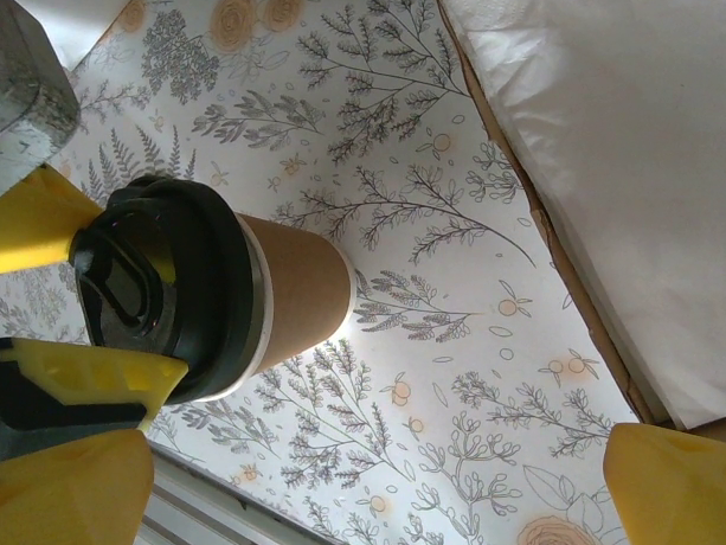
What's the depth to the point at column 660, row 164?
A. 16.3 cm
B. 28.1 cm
A
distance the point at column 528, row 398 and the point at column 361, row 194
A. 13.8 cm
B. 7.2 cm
A
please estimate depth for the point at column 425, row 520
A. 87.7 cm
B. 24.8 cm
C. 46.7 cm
B
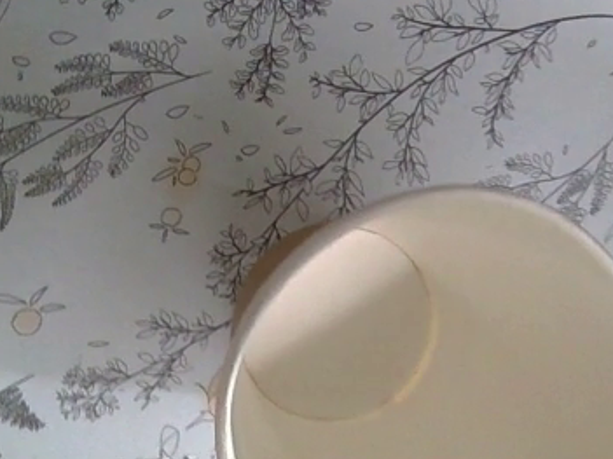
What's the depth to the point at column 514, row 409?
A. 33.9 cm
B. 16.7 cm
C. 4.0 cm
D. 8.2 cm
B
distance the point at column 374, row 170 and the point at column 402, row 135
1.4 cm
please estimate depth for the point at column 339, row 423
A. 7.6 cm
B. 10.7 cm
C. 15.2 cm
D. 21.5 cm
D
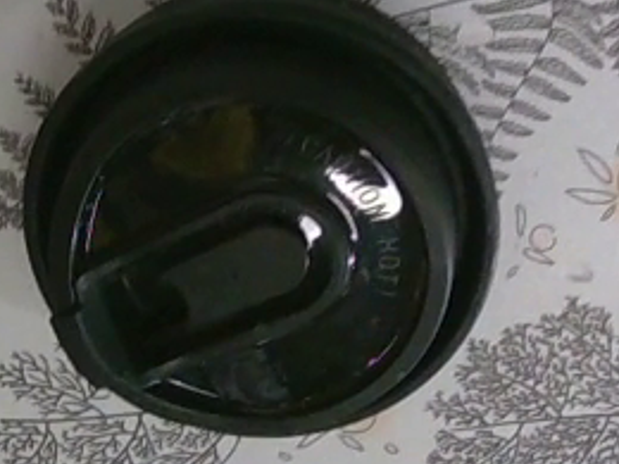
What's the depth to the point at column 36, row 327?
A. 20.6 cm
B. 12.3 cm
A
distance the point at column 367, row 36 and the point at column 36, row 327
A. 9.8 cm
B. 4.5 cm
A
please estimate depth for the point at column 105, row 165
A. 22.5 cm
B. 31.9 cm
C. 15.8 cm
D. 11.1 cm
C
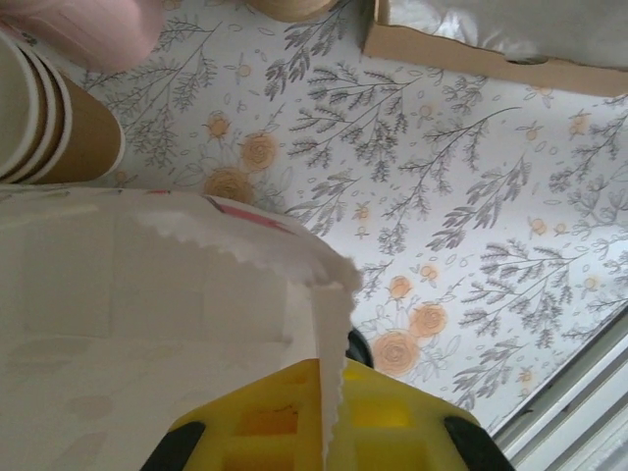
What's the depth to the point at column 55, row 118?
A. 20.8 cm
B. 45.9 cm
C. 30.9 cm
A
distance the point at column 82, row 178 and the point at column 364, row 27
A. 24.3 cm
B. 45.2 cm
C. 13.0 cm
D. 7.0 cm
A
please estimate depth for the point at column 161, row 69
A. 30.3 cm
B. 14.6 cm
A
